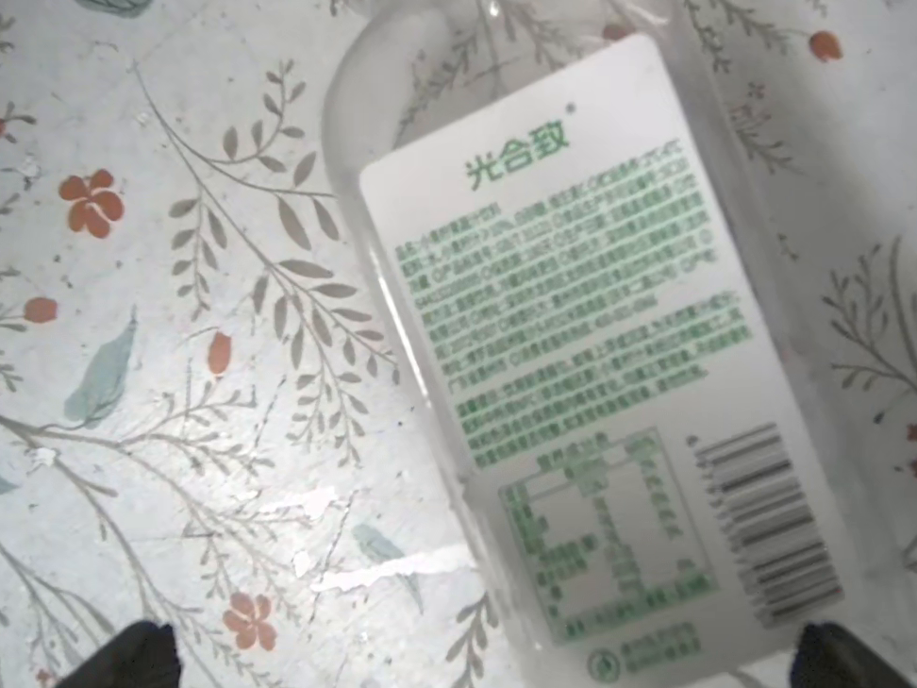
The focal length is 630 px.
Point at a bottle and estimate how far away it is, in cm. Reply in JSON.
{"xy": [541, 181], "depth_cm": 10.2}
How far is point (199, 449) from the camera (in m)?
0.156
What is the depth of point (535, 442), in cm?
10.5
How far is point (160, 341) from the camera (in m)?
0.156
